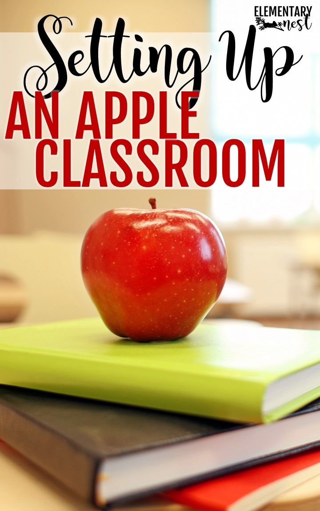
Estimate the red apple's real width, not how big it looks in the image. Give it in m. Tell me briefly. The red apple is roughly 0.080 metres across.
